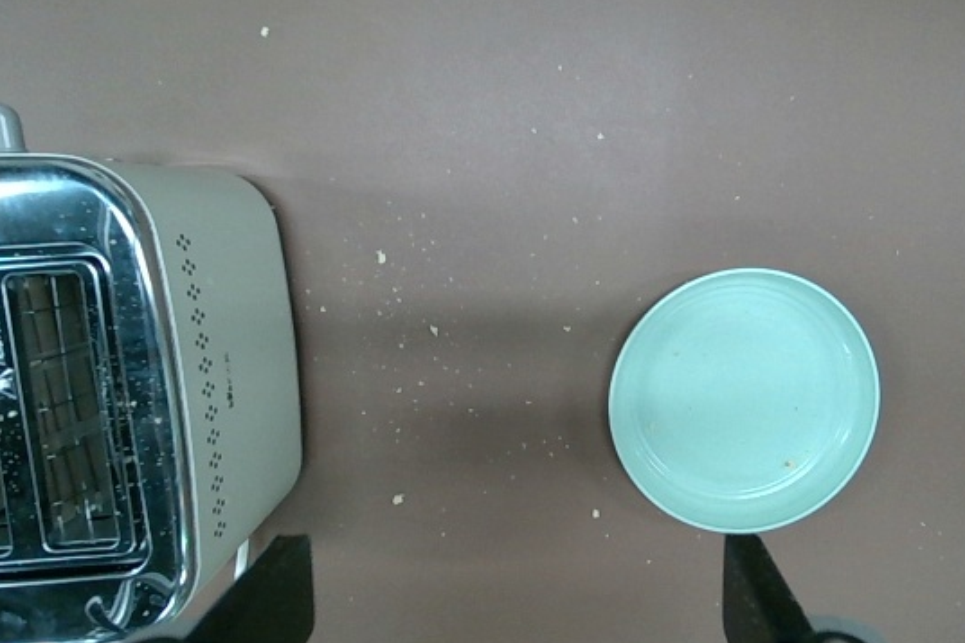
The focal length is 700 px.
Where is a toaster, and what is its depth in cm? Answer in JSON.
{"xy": [144, 416], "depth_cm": 33.3}
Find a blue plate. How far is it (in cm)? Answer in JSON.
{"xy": [744, 386], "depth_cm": 52.3}
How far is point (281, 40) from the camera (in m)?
0.489
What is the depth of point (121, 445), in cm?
33.4
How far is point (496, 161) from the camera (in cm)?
50.3
